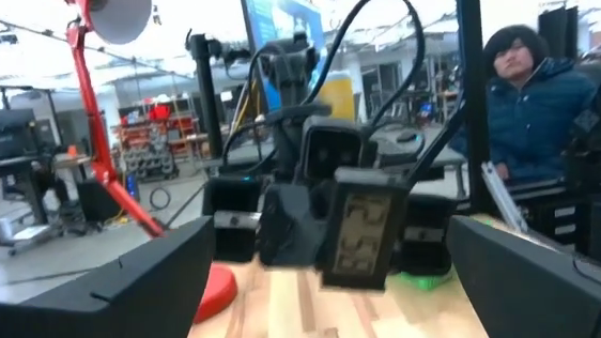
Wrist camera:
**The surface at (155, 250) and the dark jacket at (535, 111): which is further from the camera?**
the dark jacket at (535, 111)

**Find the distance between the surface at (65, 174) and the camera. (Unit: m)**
4.150 metres

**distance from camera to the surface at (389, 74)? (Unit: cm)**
436.1 centimetres

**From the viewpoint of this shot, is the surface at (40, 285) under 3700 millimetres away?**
yes

